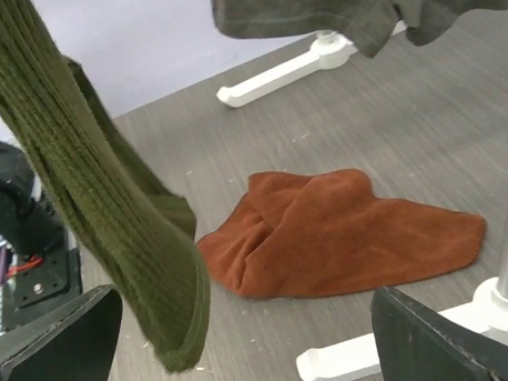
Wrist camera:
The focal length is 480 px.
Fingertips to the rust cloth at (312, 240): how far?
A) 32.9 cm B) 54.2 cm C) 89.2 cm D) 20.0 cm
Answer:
A)
